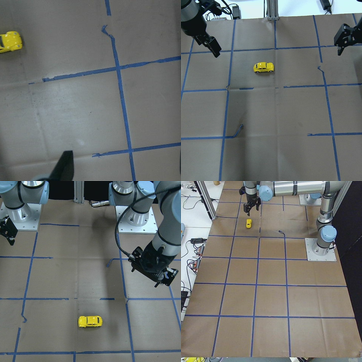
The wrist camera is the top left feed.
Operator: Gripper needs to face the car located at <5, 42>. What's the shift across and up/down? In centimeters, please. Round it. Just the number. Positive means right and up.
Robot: -28, 15
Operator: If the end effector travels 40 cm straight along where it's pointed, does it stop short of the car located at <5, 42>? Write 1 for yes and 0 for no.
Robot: 0
